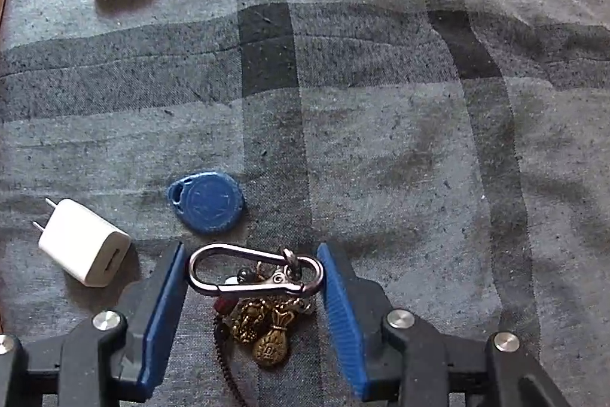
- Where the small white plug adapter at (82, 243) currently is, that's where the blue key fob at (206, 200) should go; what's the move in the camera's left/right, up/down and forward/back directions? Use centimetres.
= 4.9 left, 1.6 down, 2.2 back
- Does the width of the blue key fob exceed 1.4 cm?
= yes
